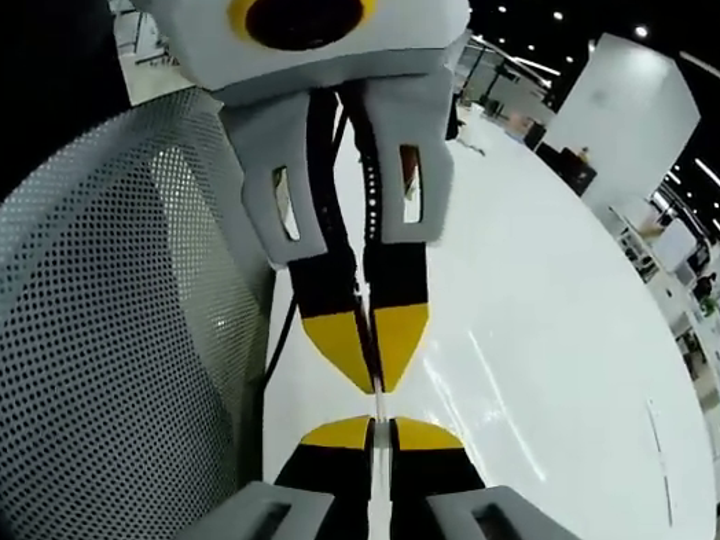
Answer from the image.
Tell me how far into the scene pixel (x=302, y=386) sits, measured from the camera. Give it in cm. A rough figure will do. Its depth is about 19 centimetres.
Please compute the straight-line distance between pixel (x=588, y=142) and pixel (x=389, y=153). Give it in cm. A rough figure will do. I'd say 283 centimetres.
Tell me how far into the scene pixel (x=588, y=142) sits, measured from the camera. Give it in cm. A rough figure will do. 178 centimetres.
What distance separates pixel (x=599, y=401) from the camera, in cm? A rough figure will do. It's roughly 26 centimetres from the lens.
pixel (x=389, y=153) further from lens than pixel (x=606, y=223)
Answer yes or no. No.
